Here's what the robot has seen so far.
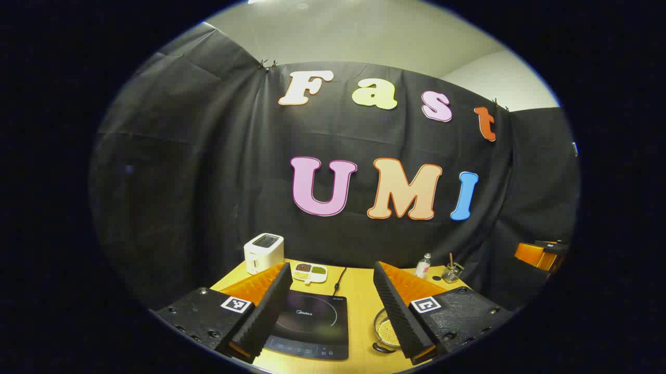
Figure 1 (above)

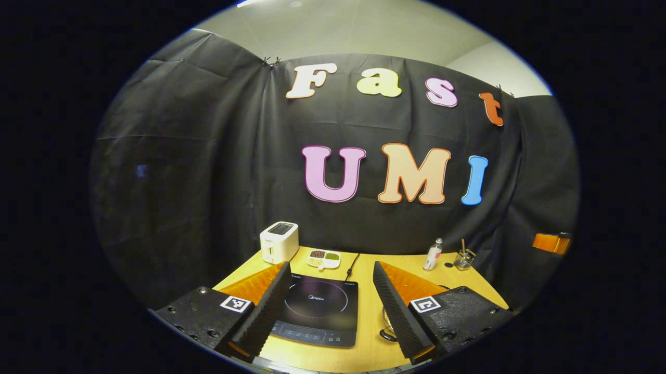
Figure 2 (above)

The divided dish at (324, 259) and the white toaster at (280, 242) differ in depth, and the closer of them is the white toaster.
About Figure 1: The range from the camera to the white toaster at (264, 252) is 54.5 centimetres.
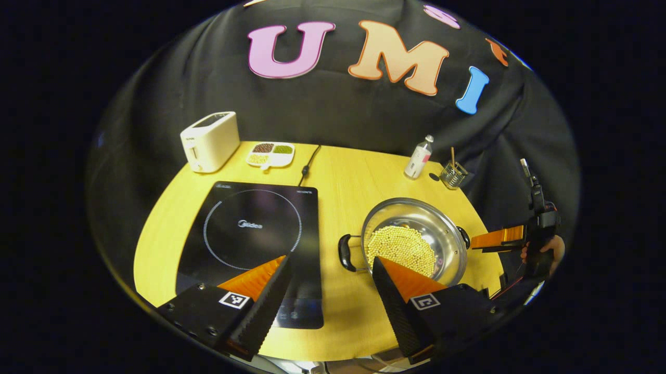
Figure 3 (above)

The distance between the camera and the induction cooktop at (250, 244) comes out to 24.3 centimetres.
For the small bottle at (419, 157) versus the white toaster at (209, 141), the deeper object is the small bottle.
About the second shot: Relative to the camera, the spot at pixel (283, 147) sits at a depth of 80.7 centimetres.
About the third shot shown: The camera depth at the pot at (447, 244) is 29.6 centimetres.
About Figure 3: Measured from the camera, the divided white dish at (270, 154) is 52.0 centimetres away.
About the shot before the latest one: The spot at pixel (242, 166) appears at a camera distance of 79.6 centimetres.
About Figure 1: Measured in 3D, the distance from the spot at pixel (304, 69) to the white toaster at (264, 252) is 110.5 centimetres.
